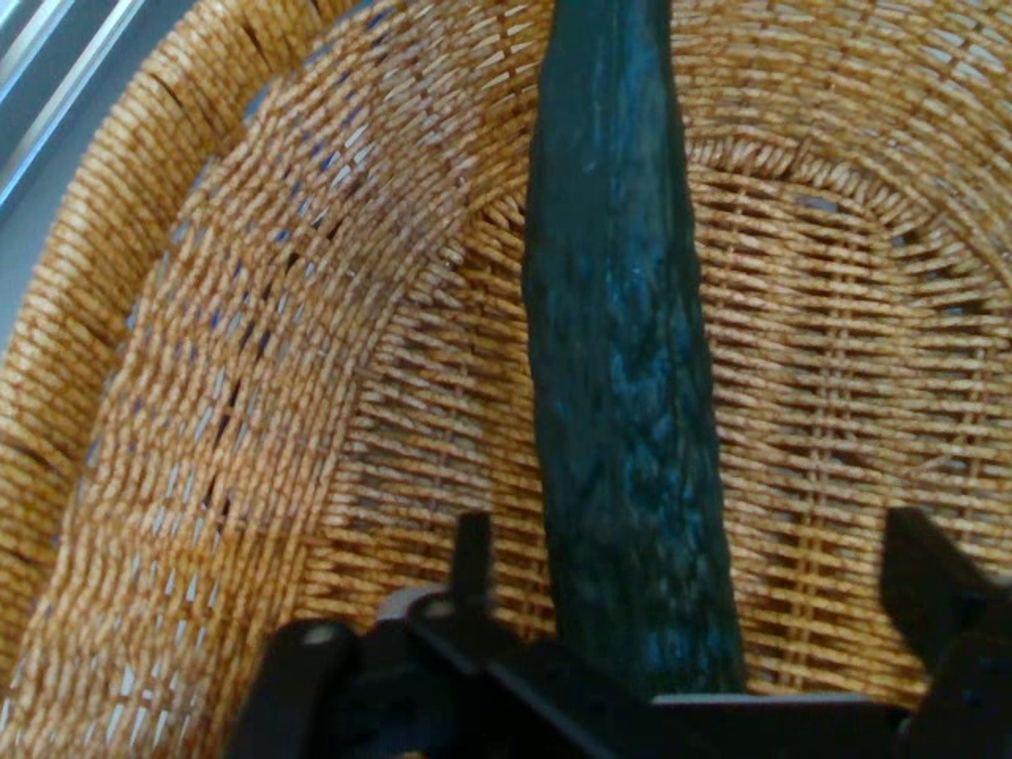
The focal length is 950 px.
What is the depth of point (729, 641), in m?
0.174
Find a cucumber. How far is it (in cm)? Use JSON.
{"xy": [625, 397], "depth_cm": 17.2}
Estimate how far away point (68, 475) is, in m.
0.181
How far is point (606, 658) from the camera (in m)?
0.174
